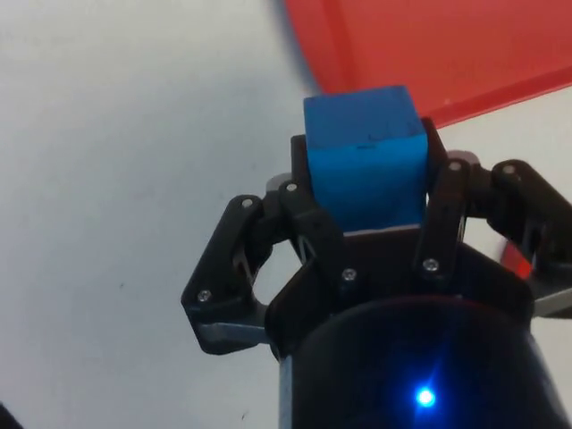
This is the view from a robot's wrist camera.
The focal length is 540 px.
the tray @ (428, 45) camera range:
387 mm
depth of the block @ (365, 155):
187 mm
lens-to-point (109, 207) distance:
451 mm
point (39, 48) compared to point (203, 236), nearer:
point (39, 48)
